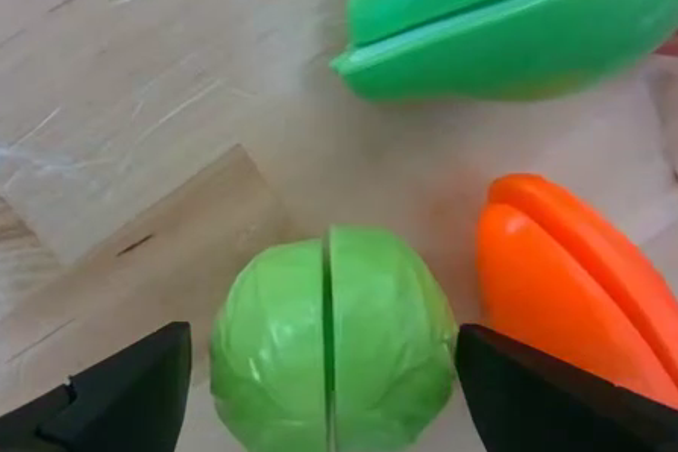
How far do the arm's fingertips sit from the light green ball seen at (332, 352) (metres)? Reply in plain English.

The light green ball seen at (332, 352) lies roughly 0.023 metres from the fingertips.

